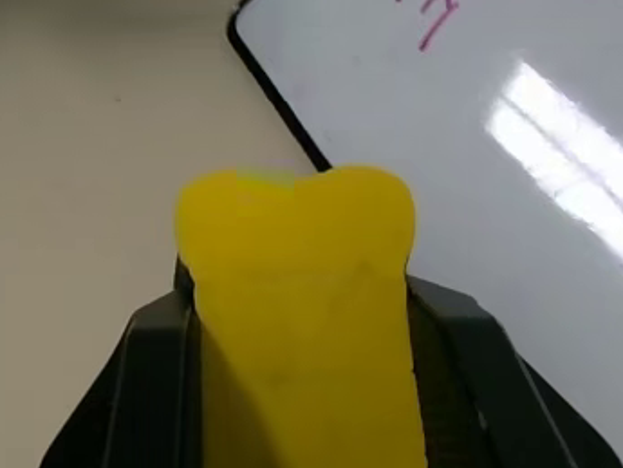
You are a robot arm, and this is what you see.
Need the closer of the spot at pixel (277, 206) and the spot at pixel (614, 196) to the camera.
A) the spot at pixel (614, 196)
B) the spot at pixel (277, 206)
B) the spot at pixel (277, 206)
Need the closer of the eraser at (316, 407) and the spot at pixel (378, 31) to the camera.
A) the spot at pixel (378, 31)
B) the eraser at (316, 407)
B) the eraser at (316, 407)
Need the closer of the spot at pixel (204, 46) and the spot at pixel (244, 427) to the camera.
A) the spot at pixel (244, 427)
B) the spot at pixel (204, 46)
A) the spot at pixel (244, 427)
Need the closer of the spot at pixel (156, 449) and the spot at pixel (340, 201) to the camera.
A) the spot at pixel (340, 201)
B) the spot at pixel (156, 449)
B) the spot at pixel (156, 449)
